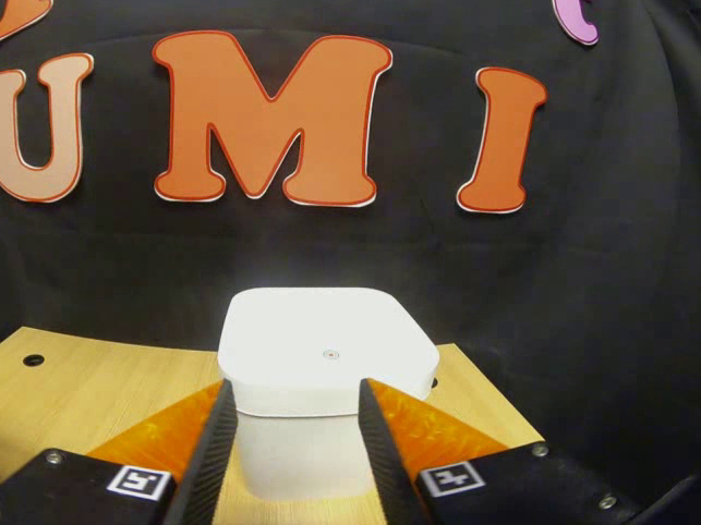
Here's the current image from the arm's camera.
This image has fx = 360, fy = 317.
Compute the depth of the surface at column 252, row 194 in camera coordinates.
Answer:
50.5cm
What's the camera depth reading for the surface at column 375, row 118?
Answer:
48.9cm
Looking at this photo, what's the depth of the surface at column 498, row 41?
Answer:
45.5cm
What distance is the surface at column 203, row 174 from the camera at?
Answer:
47.2cm
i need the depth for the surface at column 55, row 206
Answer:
44.3cm
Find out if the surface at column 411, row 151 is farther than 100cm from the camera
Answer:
No
